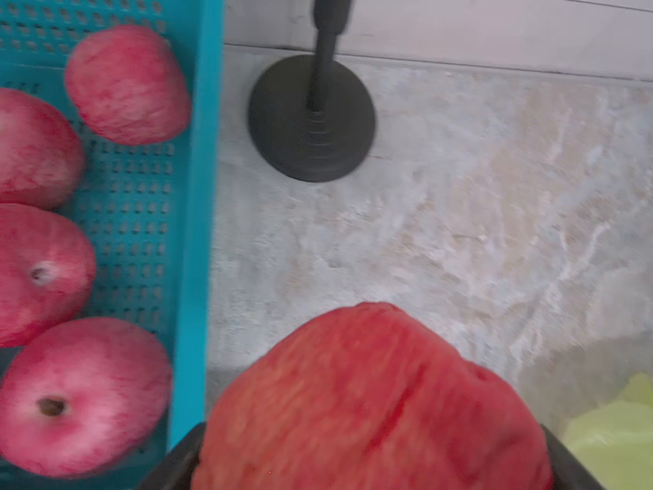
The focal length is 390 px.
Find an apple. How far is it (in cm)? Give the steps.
Pixel: (369, 424)
Opposite edges: (208, 425), (538, 425)
Apparent span = 538 - 208 = 330 px
Actual span ≈ 6.0 cm
Depth = focal length × actual span / apparent span = 390 × 6.0 / 330 = 7.1 cm
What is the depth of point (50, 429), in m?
0.184
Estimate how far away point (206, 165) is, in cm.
20.6
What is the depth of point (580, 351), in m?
0.335
